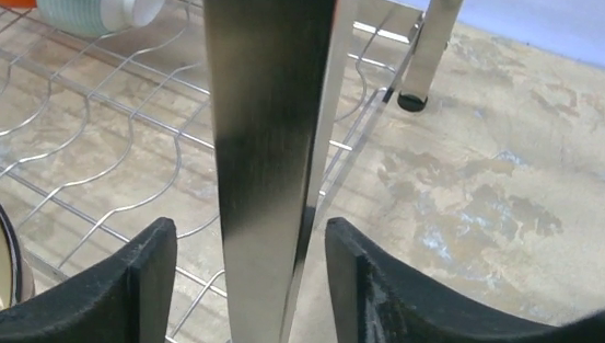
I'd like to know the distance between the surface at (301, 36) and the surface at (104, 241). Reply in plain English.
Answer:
Around 283 mm.
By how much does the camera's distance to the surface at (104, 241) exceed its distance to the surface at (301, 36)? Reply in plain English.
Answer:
Something like 242 mm.
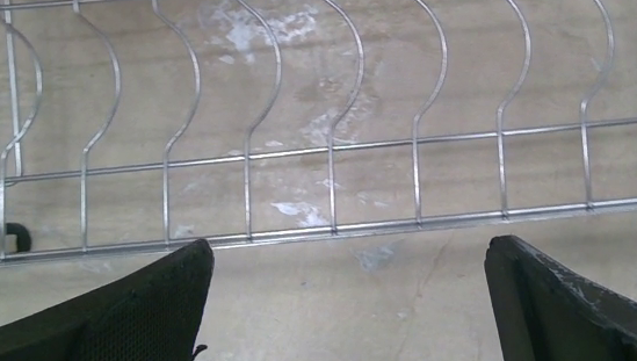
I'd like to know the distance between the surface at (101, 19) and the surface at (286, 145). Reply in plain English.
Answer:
Around 130 mm.
